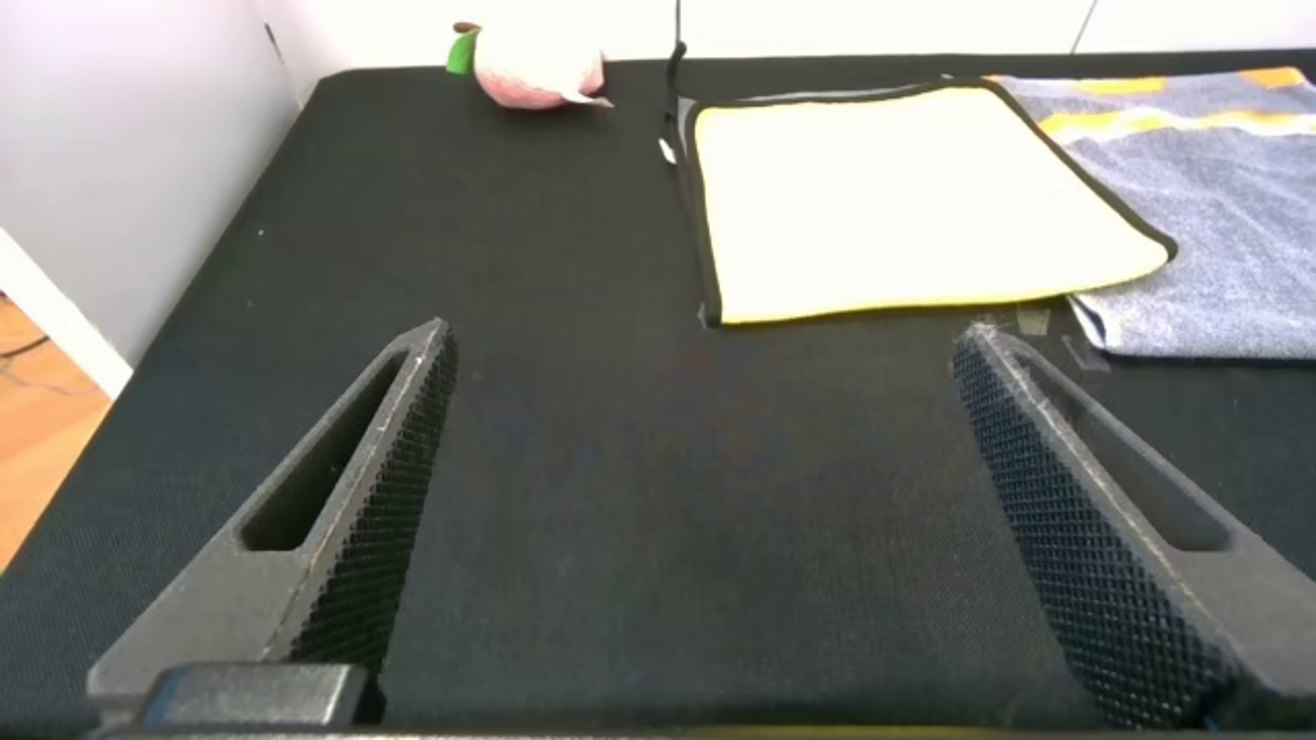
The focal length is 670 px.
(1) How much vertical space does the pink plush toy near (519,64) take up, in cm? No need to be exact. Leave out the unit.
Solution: 6
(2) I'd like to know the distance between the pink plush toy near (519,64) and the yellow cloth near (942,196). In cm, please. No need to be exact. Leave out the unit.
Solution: 36
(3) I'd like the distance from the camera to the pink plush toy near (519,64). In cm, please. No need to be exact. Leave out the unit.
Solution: 56
